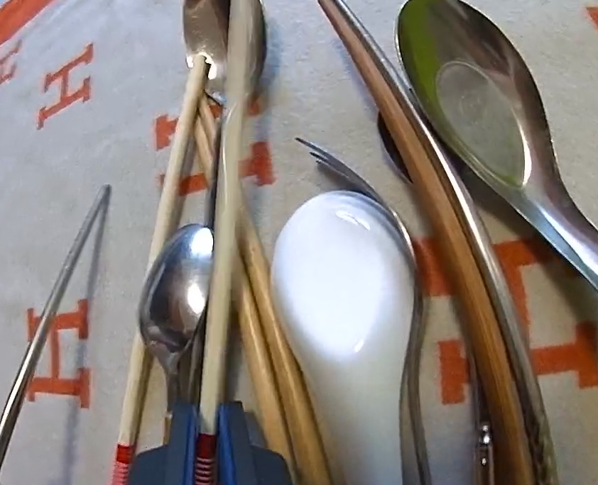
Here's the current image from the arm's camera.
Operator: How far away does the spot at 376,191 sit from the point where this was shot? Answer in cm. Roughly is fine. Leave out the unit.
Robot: 13
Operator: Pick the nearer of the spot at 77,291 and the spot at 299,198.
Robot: spot at 299,198
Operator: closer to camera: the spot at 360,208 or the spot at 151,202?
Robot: spot at 360,208
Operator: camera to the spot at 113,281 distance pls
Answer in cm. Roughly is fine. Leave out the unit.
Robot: 16
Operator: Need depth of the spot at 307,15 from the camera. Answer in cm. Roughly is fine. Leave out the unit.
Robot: 15
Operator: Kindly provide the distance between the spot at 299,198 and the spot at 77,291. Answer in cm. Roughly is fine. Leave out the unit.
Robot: 10
